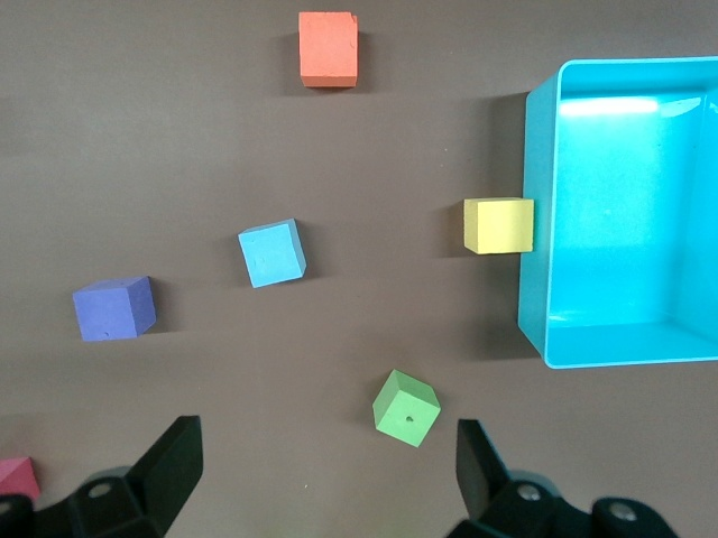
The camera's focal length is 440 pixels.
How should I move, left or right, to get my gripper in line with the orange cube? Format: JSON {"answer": "left"}
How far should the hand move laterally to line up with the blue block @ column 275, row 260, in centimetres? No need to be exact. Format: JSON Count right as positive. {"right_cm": -8}
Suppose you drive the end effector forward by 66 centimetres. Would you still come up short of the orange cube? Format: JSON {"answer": false}
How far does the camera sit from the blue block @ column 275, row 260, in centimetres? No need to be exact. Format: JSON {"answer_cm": 48}
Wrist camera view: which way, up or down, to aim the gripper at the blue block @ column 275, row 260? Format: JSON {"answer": "up"}
